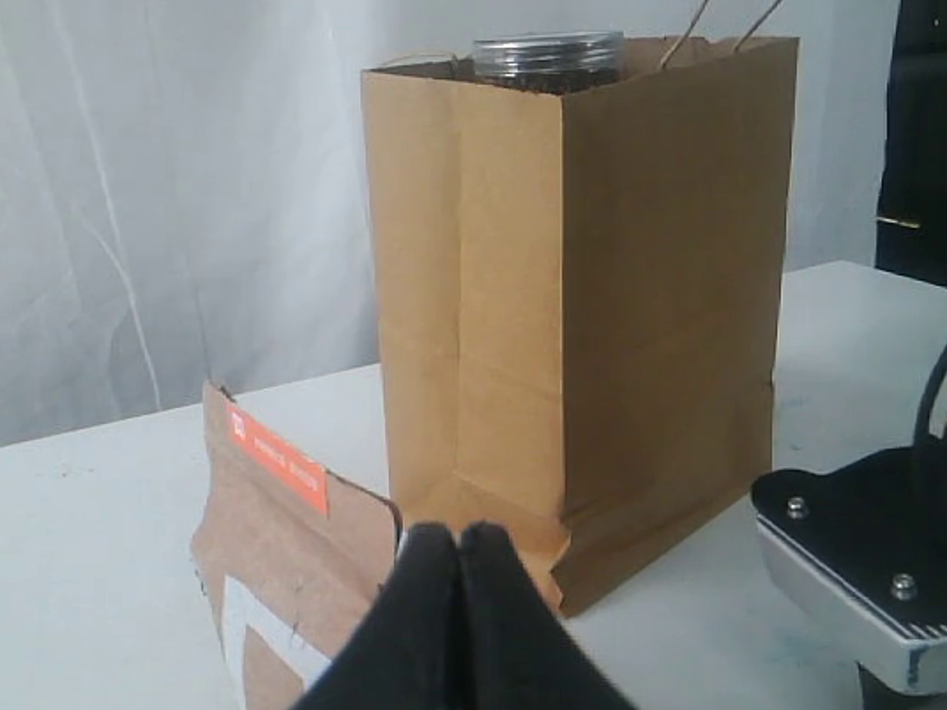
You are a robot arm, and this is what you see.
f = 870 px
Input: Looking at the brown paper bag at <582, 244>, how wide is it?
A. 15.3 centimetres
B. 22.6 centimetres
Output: B.
